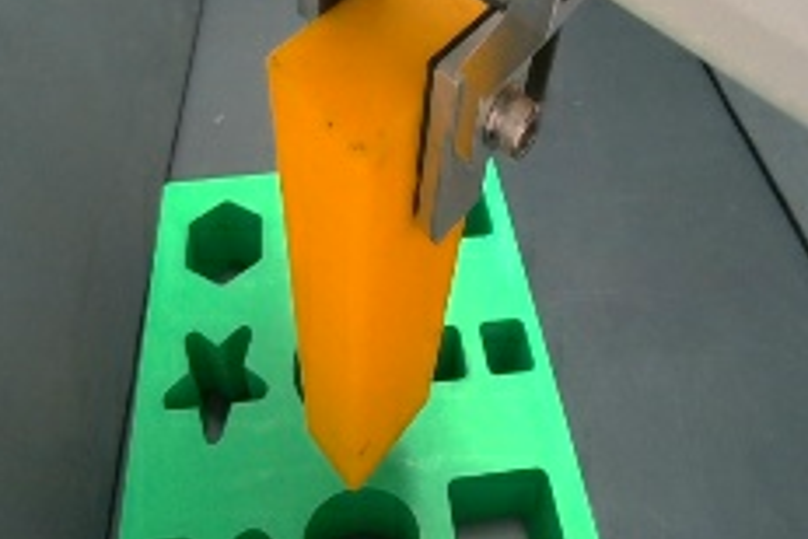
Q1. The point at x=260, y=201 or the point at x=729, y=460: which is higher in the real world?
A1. the point at x=260, y=201

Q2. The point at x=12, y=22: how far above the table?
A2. about 4.1 in

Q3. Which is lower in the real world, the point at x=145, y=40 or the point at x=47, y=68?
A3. the point at x=145, y=40

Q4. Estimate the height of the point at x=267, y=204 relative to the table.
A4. about 2.0 in

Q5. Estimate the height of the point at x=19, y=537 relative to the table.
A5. about 1.6 in

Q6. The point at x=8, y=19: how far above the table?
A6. about 4.2 in

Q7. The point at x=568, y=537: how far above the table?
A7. about 1.9 in

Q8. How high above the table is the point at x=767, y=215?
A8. about 0.0 in

